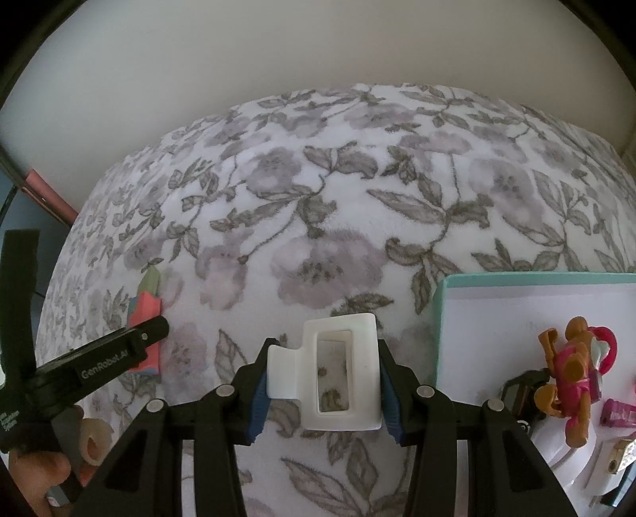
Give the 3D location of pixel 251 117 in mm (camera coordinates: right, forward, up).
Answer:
(-101, 282, 233)

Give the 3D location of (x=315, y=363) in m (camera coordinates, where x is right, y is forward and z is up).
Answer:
(-0.003, 0.104, -0.037)

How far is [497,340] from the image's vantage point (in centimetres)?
11.3

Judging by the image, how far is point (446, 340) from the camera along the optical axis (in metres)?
0.122

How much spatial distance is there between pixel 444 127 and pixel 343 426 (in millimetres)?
264

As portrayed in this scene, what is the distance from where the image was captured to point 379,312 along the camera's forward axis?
141mm

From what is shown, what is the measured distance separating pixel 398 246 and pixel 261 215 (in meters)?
0.111

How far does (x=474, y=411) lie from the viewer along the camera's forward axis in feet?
0.218

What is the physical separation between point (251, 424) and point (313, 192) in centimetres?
16.9

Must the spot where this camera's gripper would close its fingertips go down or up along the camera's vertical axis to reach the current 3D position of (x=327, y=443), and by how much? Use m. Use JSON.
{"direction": "down", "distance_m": 0.057}

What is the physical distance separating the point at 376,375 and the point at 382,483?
0.078 m

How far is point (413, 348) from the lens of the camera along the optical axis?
12.8 centimetres

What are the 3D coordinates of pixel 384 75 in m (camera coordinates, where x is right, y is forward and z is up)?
(0.088, 0.246, 0.288)

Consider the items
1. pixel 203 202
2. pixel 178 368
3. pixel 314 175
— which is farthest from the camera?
pixel 203 202

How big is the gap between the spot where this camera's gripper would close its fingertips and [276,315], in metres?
0.043

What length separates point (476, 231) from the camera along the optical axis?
14.4 cm

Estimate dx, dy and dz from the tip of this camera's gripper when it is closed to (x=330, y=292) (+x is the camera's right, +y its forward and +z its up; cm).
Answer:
(0.4, 2.4, 2.9)

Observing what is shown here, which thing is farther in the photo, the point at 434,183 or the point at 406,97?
the point at 406,97

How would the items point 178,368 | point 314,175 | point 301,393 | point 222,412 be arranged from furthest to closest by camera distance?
point 314,175
point 178,368
point 301,393
point 222,412

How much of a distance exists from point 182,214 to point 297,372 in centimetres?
21.7

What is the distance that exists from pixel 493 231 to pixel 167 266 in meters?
0.278

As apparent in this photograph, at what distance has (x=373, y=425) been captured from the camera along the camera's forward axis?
8.6 cm

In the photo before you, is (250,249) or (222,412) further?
(250,249)

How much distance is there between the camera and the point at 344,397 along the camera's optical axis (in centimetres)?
12.7

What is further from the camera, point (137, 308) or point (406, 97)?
point (406, 97)

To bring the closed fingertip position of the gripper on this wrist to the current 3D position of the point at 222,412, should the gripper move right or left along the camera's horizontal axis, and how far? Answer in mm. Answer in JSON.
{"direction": "left", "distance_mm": 34}

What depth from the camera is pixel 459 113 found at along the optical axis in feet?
0.645
